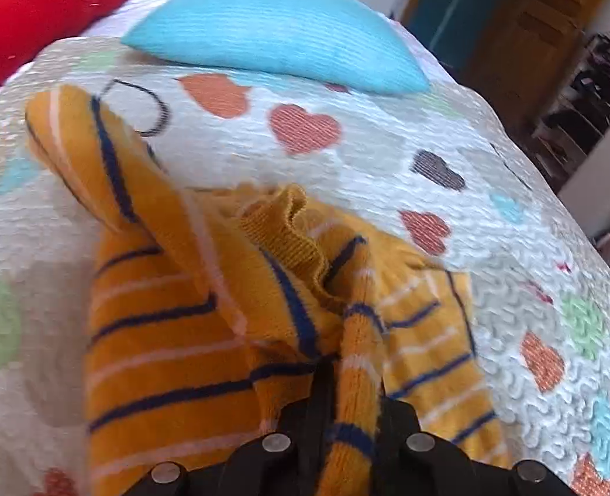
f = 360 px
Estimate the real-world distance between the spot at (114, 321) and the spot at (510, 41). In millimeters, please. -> 3127mm
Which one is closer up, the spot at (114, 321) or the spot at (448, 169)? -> The spot at (114, 321)
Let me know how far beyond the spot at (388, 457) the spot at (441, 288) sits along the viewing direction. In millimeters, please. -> 179mm
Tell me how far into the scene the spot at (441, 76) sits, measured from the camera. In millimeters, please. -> 715mm
